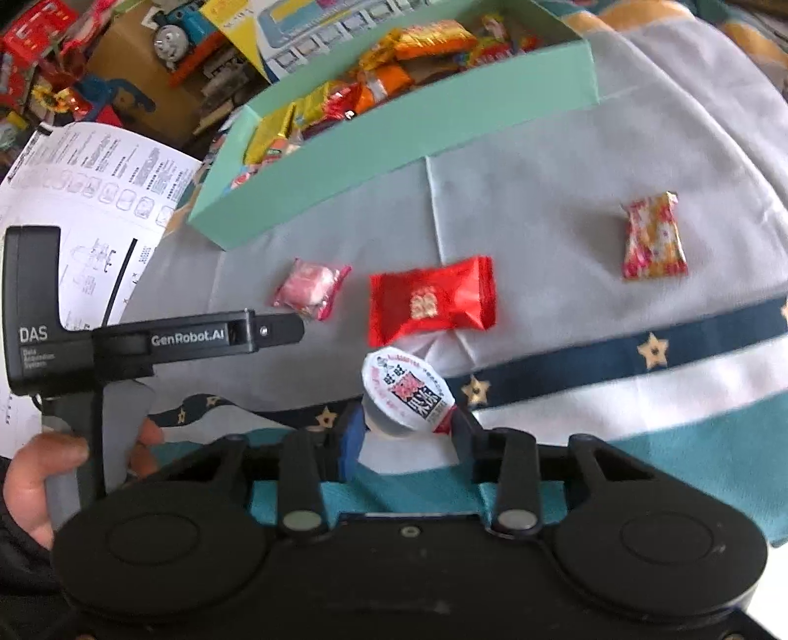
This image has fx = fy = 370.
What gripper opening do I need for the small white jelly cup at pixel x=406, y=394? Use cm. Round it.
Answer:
Around 3 centimeters.
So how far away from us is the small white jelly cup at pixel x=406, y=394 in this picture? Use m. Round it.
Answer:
Around 0.14 meters.
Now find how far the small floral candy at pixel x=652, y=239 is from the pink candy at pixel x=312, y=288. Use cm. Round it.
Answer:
Around 21 centimeters.
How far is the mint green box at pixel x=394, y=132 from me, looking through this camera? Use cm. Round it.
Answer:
Around 25 centimeters.
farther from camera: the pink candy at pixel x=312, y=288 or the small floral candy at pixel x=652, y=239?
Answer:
The pink candy.
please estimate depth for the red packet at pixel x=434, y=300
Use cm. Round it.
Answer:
Around 19 centimeters.
